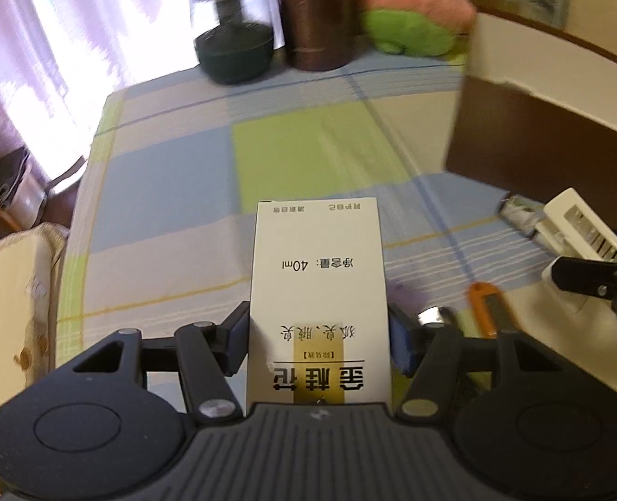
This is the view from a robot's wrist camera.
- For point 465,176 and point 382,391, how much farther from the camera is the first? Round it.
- approx. 8 inches
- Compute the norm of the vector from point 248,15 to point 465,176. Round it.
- approx. 14 inches
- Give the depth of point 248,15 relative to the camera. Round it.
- approx. 16 inches
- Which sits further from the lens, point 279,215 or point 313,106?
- point 313,106
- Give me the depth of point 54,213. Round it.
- approx. 55 inches
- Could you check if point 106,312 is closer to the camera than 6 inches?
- no
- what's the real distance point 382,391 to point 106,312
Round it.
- approx. 10 inches
